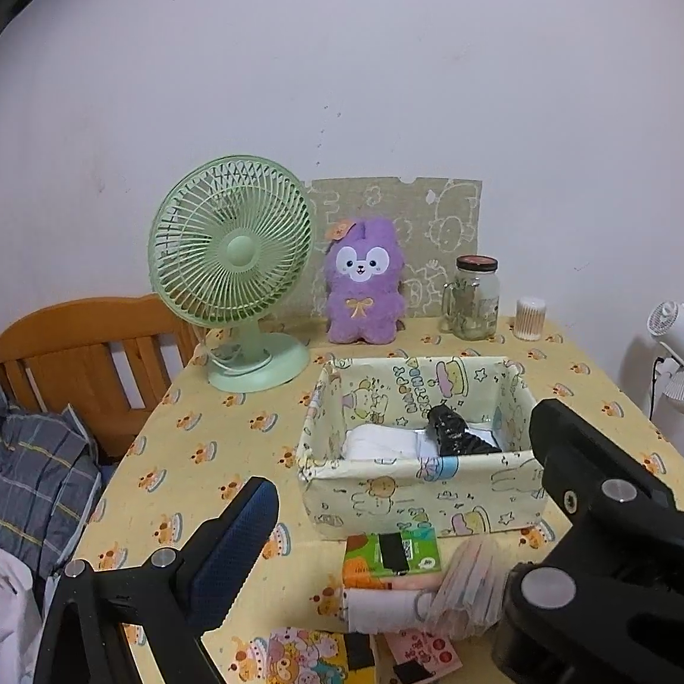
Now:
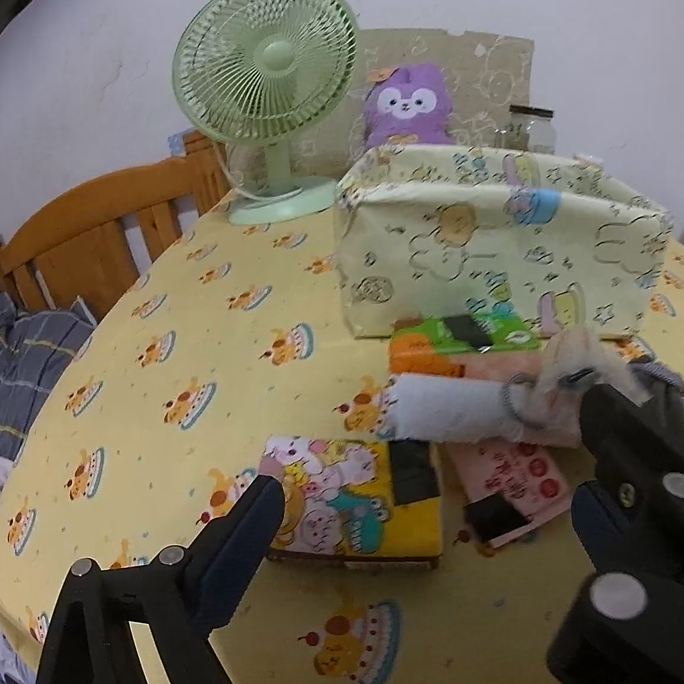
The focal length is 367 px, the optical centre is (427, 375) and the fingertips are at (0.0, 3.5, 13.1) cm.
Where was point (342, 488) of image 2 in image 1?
[319, 659]
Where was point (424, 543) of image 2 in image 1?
out of view
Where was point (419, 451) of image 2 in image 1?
[363, 639]
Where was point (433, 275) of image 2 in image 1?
[370, 513]
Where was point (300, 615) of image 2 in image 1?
out of view
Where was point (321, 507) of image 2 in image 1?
[308, 670]
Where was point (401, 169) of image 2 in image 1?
[350, 380]
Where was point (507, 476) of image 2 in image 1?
[419, 649]
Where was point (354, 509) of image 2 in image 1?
[327, 672]
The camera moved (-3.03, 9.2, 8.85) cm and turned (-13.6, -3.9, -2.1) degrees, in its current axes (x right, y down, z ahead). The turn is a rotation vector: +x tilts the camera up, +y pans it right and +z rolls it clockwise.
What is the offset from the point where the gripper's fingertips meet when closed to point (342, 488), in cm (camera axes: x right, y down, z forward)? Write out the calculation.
In image 1: (319, 659)
Lens distortion: too large to triangulate
Depth ≈ 12.9 cm
Right of the camera ≈ -3.1 cm
Down from the camera ≈ 4.2 cm
Offset = (right, down, depth) − fingertips = (-3.1, 4.2, 12.9) − (0.0, 3.5, 13.1) = (-3.1, 0.7, -0.2) cm
Between the fingers? maybe
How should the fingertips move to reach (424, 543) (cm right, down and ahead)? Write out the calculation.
In image 1: out of view, so can't triangulate
Depth ≈ 11.6 cm
Right of the camera ≈ -0.1 cm
Down from the camera ≈ 5.7 cm
Offset = (right, down, depth) − fingertips = (-0.1, 5.7, 11.6) − (0.0, 3.5, 13.1) = (-0.1, 2.2, -1.5) cm
Between the fingers? maybe
